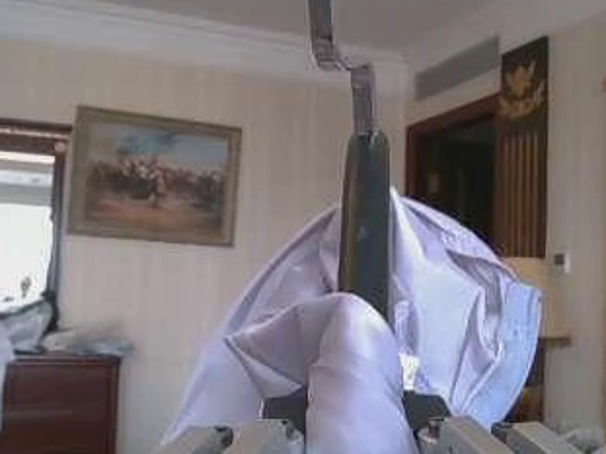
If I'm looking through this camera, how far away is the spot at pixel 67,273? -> 3.61 m.
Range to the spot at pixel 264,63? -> 4.06 m.
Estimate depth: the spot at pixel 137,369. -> 3.70 m.
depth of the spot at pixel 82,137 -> 3.66 m.
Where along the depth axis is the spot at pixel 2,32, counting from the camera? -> 3.57 m.
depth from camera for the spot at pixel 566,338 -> 2.84 m.
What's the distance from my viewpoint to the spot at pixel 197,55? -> 3.93 m.
